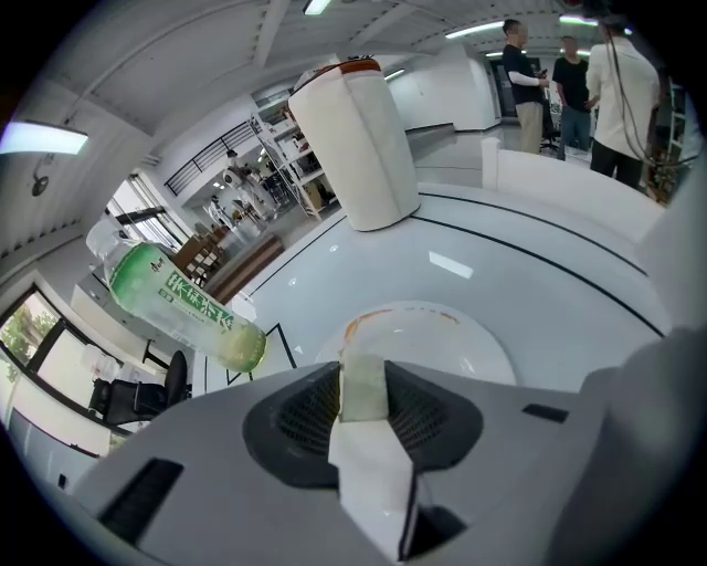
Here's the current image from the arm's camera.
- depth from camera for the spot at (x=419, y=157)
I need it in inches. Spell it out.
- One hundred eighteen inches
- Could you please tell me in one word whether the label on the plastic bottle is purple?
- Green
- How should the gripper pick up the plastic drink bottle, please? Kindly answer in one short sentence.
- Grip it gently around the middle so it doesn't get crushed.
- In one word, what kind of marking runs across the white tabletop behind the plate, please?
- Lines
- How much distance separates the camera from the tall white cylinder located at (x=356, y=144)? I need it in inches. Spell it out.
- Six inches
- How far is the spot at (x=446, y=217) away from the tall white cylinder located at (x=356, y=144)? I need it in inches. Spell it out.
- Six inches
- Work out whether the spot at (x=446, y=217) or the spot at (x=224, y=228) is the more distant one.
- The spot at (x=224, y=228)
